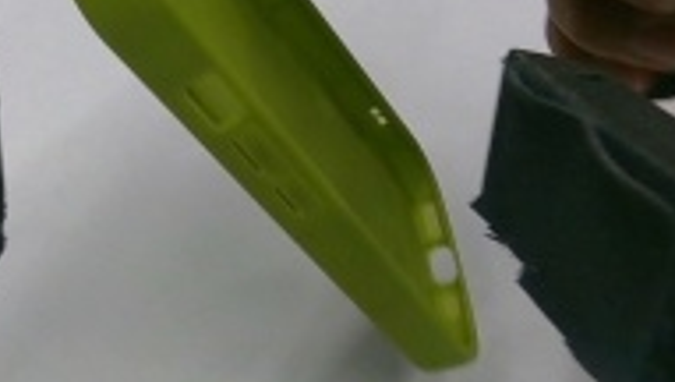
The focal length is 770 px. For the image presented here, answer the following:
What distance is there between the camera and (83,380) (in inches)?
8.80

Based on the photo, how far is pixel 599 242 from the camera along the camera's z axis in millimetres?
95

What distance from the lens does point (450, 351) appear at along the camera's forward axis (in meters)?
0.197

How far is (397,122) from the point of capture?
24.1 cm

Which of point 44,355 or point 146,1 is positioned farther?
point 44,355

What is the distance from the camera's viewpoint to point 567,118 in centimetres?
9.7

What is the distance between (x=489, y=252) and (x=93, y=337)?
145 mm

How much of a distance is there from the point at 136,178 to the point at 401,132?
108 millimetres

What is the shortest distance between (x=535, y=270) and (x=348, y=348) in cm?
15.1

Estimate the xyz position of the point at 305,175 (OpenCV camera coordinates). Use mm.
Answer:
(-6, -3, 145)

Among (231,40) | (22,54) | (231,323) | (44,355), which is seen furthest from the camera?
(22,54)

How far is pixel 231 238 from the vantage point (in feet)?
0.905

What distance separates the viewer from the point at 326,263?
0.164 metres

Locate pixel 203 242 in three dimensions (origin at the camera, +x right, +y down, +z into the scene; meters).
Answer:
(-0.048, 0.018, 0.272)

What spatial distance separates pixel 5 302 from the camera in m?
0.237

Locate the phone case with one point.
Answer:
(249, 68)

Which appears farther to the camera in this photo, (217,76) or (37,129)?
(37,129)

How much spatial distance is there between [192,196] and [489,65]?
0.172 metres
